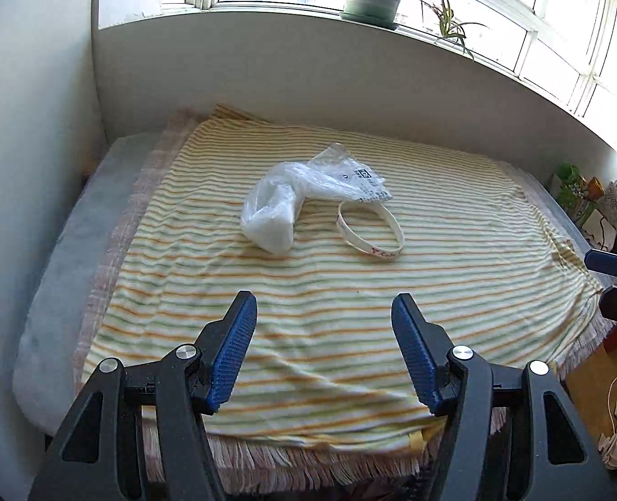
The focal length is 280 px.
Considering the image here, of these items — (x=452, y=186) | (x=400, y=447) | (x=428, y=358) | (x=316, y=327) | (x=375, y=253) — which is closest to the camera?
(x=428, y=358)

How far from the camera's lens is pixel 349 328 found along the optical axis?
0.197 metres

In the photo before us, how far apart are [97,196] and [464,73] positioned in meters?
0.590

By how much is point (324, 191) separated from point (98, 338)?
0.769 ft

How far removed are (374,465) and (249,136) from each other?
404 mm

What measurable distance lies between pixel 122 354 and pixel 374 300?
199 mm

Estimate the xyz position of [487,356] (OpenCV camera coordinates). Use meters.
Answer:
(0.150, 0.095, 0.190)

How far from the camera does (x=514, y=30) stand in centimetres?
81.5

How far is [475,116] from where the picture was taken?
1.382 feet

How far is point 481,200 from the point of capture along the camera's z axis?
35.6cm

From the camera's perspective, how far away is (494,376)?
0.218ft

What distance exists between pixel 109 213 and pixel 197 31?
281 mm

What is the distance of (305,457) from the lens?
0.144 m

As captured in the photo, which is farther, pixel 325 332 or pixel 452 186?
pixel 452 186

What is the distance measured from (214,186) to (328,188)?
12.4cm

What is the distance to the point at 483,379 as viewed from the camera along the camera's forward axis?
62 millimetres

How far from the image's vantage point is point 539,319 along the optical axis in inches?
8.43

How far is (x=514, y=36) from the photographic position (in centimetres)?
84.9

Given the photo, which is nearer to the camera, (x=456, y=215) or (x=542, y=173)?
(x=456, y=215)

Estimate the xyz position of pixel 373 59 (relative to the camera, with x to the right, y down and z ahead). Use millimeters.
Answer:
(97, -290, 345)

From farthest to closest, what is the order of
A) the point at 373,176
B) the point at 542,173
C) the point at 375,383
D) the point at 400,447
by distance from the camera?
the point at 542,173 → the point at 373,176 → the point at 375,383 → the point at 400,447

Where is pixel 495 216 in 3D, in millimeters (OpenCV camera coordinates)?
(264, -43, 330)

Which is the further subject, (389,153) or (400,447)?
(389,153)
